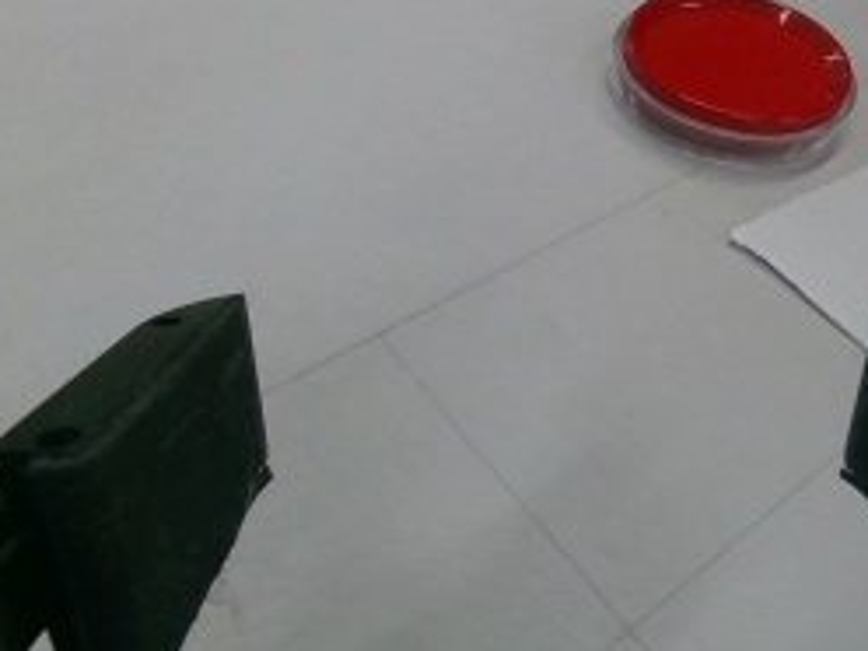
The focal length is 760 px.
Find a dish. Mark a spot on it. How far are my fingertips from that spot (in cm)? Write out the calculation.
Where the fingertips would meet: at (541, 380), depth ~ 10.8 cm
Dish: at (736, 71), depth ~ 24.6 cm
Ahead = object depth - fingertip depth = 24.6 - 10.8 = 13.8 cm
Right of the fingertips ~ 7.0 cm
Down from the fingertips ~ -10.7 cm
Distance = sqrt(ahead**2 + right**2 + down**2) = sqrt(13.8**2 + 7.0**2 + (-10.7)**2) = 18.8 cm
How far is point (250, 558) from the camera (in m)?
0.156
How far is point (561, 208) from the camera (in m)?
0.222
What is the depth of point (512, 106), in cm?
24.5
